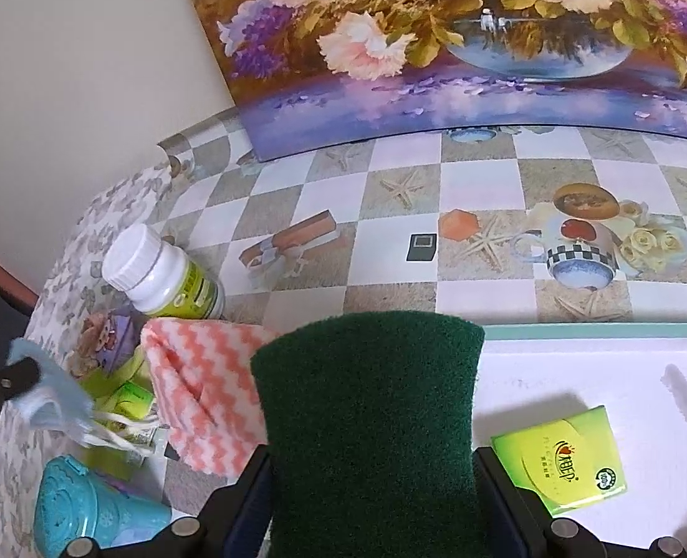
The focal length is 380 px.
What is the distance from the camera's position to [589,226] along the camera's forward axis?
0.780 ft

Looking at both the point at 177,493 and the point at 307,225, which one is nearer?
the point at 177,493

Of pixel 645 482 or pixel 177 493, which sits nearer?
pixel 645 482

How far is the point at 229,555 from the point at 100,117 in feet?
2.332

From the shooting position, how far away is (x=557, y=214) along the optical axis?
0.253 m

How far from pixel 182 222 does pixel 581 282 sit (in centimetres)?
41.7

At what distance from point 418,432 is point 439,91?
32.7 centimetres

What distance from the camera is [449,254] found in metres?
0.267

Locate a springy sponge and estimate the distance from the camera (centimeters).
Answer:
(370, 467), 8.9 centimeters

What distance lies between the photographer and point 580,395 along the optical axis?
179mm

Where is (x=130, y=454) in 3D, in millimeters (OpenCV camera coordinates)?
(-186, 140, 266)

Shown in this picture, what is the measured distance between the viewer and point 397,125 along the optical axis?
36.0cm

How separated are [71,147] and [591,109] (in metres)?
0.823

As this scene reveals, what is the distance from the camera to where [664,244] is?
0.206m

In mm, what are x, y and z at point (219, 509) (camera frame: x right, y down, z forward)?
(-30, 52, 74)

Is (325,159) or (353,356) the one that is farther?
(325,159)

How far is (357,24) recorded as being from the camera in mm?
300

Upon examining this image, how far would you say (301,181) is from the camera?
1.250 ft

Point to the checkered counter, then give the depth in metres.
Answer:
[401, 210], 0.307 metres
